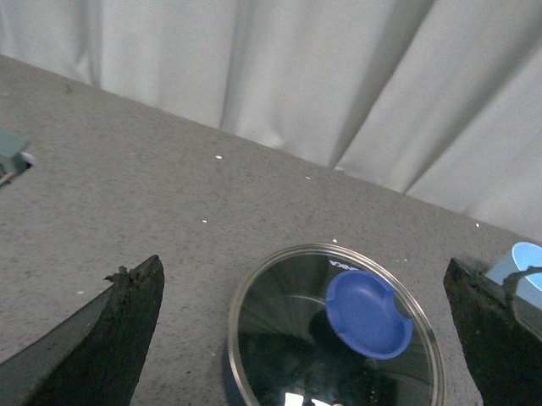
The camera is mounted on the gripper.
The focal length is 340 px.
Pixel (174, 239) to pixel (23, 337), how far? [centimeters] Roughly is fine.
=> About 16 centimeters apart.
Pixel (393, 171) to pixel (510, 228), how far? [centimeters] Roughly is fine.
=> About 22 centimeters apart.
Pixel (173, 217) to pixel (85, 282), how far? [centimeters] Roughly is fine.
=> About 12 centimeters apart.
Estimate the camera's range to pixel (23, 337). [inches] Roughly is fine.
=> 11 inches.
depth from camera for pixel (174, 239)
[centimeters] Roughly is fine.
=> It's roughly 38 centimeters from the lens.
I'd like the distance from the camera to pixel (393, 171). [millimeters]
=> Around 532 millimeters.
